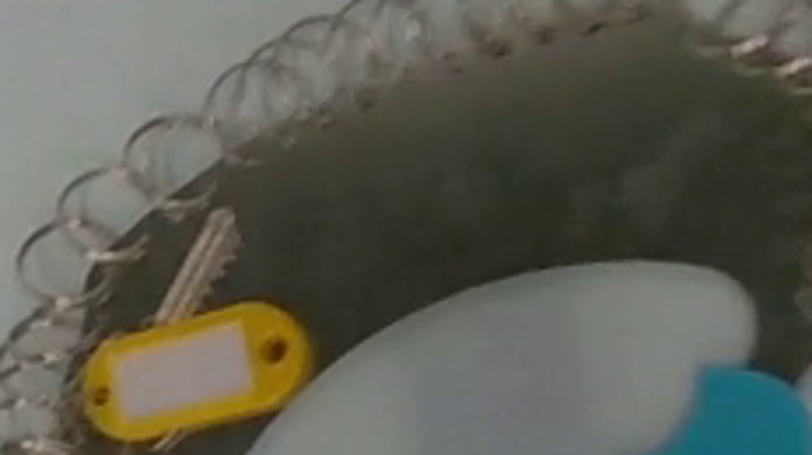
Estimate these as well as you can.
Query: Horizontally speaking, does the yellow tag at 232,362 need to move left or right to be in the middle of the image?
[A] left
[B] right
Result: [B]
Query: Is the yellow tag at 232,362 narrow enough to go between the gripper's fingers at their full opening of 4.8cm?
[A] Yes
[B] No
Result: [A]
